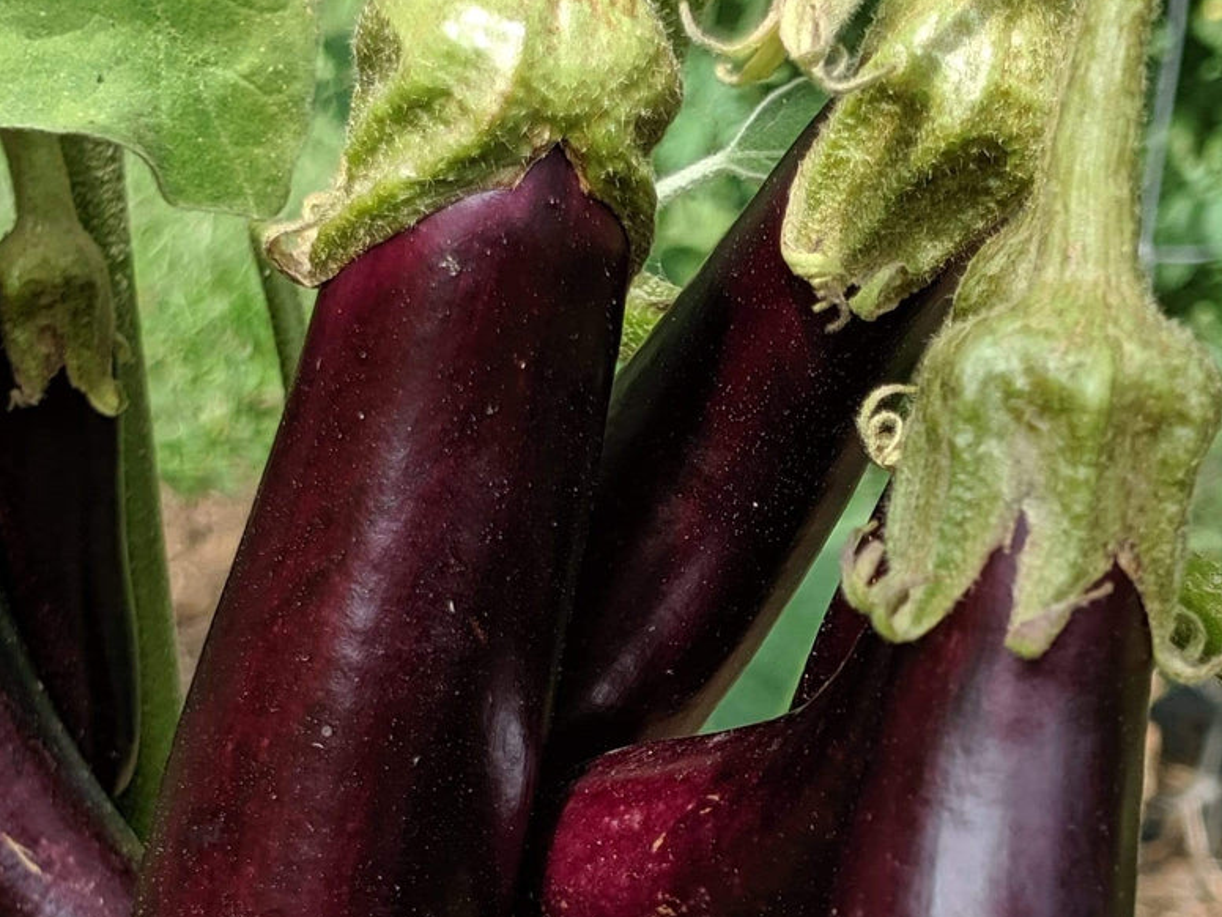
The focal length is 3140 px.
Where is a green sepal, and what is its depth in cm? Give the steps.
Position in the image: (1043, 451)
Opposite edges: (907, 640), (1142, 289)
Apparent size = √((1142 − 907)² + (640 − 289)²) = 422 px
Actual size ≈ 4.7 cm
Distance = focal length × actual size ÷ apparent size = 3140 × 4.7 ÷ 422 = 35.0 cm
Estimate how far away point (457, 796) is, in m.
0.37
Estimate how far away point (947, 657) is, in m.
0.34
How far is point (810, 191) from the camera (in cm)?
39.7
